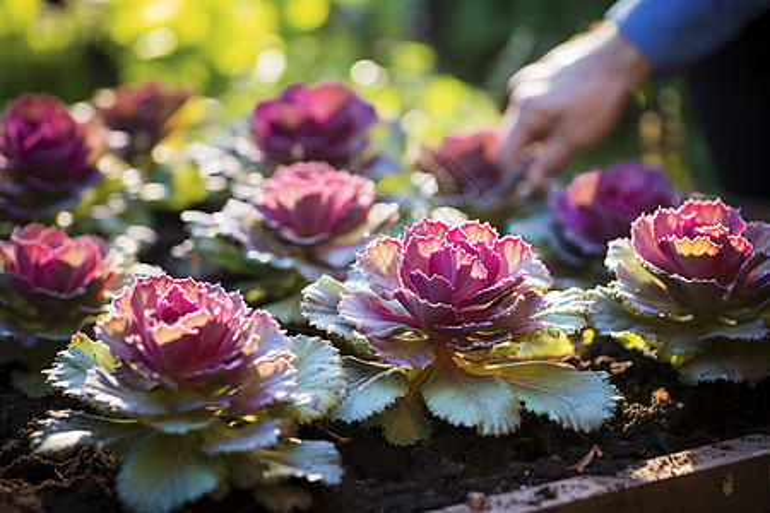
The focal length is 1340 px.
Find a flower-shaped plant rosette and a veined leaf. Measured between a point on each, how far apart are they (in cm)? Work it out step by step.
Flower-shaped plant rosette: at (457, 334), depth ≈ 109.3 cm
Veined leaf: at (562, 392), depth ≈ 113.0 cm
Difference across the image ≈ 10.4 cm
Depth difference = 113.0 - 109.3 = 3.7 cm
Straight-line distance = sqrt(difference across the image^2 + depth difference^2) = sqrt(10.4^2 + 3.7^2) = 11.0 cm
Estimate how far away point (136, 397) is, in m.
1.038
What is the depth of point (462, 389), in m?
1.113
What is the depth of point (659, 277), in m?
1.164
